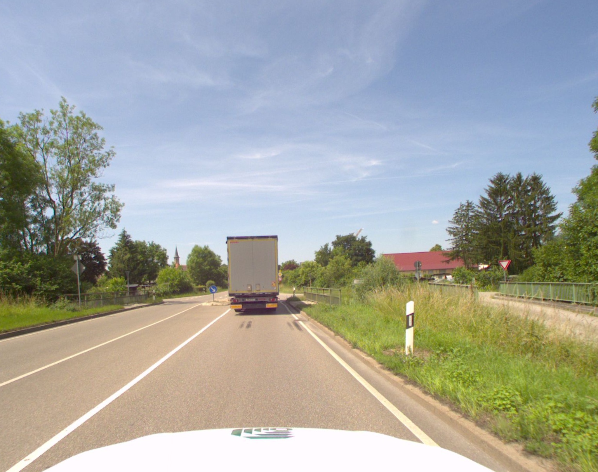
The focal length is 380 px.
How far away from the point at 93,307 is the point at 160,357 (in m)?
16.0

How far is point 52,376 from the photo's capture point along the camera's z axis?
5.92m

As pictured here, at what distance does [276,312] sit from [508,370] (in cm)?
1523

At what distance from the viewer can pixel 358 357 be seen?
768cm

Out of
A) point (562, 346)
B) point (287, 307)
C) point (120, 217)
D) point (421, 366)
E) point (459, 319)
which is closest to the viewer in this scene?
point (421, 366)

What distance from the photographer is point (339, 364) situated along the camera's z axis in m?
7.08

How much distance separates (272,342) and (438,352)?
4.06 metres

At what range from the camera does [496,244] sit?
84243 millimetres

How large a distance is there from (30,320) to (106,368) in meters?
9.74

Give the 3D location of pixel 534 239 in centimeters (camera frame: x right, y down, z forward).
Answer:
(4614, 128, 8179)

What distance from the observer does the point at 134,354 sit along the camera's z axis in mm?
7877

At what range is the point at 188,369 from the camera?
21.4 ft

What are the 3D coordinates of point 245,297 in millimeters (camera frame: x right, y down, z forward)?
(-3252, 3597, 21719)

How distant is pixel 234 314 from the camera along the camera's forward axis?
18682 mm

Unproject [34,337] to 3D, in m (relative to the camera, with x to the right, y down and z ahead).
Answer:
(-8.62, 3.20, 11.00)

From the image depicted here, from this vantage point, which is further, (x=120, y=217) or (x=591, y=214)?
(x=120, y=217)

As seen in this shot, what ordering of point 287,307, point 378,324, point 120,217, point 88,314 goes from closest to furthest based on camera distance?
point 378,324
point 88,314
point 287,307
point 120,217

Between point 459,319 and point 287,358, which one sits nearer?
point 287,358

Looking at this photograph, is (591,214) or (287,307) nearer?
(591,214)

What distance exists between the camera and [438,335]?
8011 millimetres

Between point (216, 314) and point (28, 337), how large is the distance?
28.7 feet

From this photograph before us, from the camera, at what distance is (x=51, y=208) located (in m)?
29.4

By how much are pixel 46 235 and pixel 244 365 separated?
3072 centimetres
